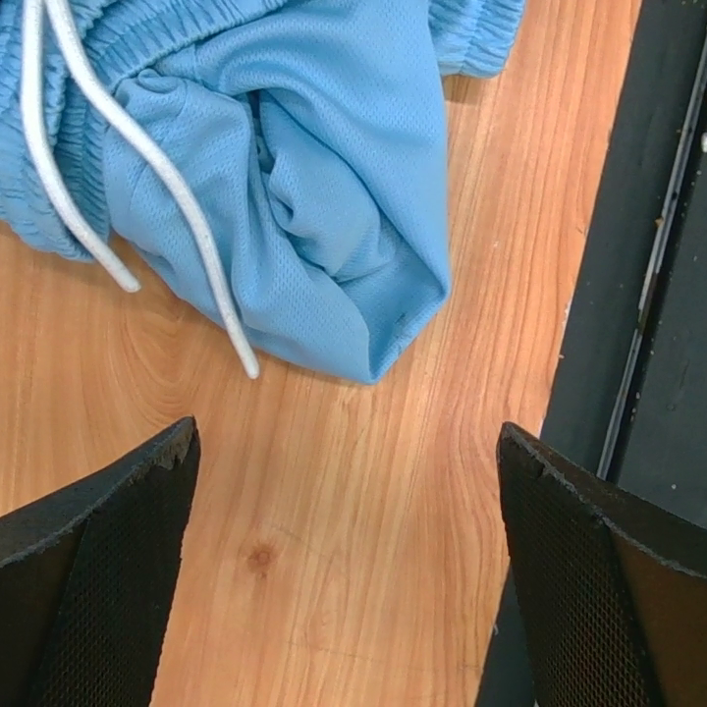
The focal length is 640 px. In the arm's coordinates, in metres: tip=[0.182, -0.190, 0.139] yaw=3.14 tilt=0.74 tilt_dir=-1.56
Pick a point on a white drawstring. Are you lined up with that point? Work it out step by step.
White drawstring: pixel (108, 106)
Spot straight below the gripper: (351, 371)
Gap right in the image ≈ -0.072 m
Gap up in the image ≈ 0.087 m
Image right, in the arm's axes = (cos(yaw), sin(yaw)) = (cos(3.14), sin(3.14)) = (-1.000, 0.002)
Image up, in the arm's axes = (-sin(yaw), cos(yaw)) = (-0.002, -1.000)
Move = gap right × image right + gap up × image up = -0.072 × (-1.000, 0.002) + 0.087 × (-0.002, -1.000) = (0.072, -0.087) m
New position = tip + move = (0.182, -0.190) + (0.072, -0.087) = (0.254, -0.277) m
Distance to move = √(0.072² + (-0.087)²) = 0.113 m
Lined up (within 0.02 m)? 0.113 ≥ 0.02, so no
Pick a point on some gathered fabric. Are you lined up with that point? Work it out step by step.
Gathered fabric: pixel (217, 129)
Spot straight below the gripper: (351, 371)
Gap right in the image ≈ -0.042 m
Gap up in the image ≈ 0.084 m
Image right, in the arm's axes = (cos(yaw), sin(yaw)) = (cos(3.14), sin(3.14)) = (-1.000, 0.002)
Image up, in the arm's axes = (-sin(yaw), cos(yaw)) = (-0.002, -1.000)
Move = gap right × image right + gap up × image up = -0.042 × (-1.000, 0.002) + 0.084 × (-0.002, -1.000) = (0.042, -0.084) m
New position = tip + move = (0.182, -0.190) + (0.042, -0.084) = (0.224, -0.274) m
Distance to move = √(0.042² + (-0.084)²) = 0.094 m
Lined up (within 0.02 m)? 0.094 ≥ 0.02, so no
